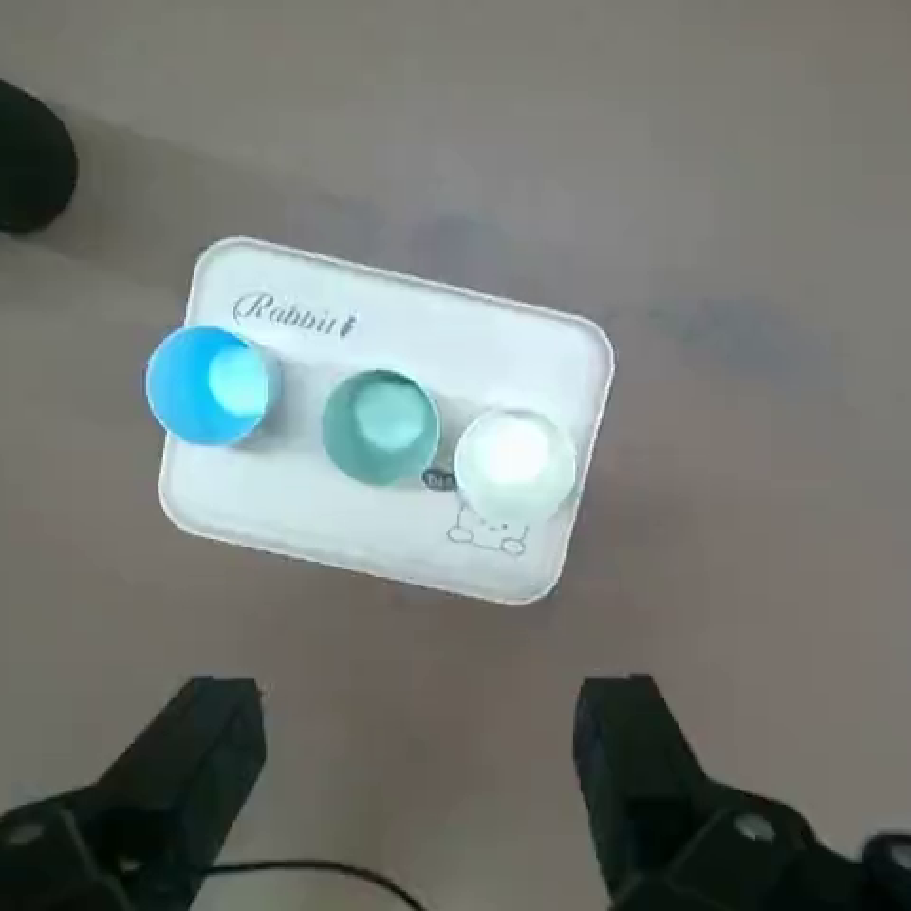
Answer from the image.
Could you tell me how far apart the white tray at <481, 352> and the green cup at <380, 418> really are in cm? Just the number.
8.7
Jaw opening for the green cup at <380, 418> in cm? Just the number.
8.2
